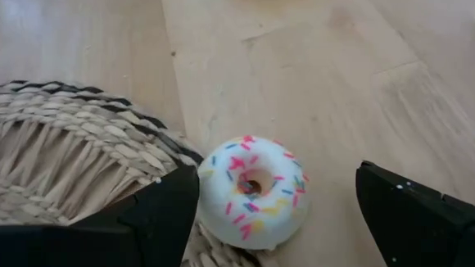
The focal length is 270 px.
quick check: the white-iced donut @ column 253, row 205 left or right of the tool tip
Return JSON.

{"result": "left"}

